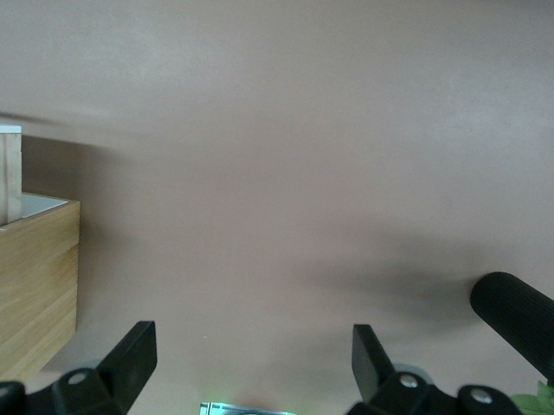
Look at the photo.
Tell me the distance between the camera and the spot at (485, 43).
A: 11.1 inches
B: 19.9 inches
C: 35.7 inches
B: 19.9 inches
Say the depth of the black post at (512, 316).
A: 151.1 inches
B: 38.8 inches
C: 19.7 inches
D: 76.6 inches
C: 19.7 inches
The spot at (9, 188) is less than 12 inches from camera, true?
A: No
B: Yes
A: No
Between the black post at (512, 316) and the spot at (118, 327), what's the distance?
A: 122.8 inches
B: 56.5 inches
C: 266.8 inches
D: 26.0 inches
D: 26.0 inches
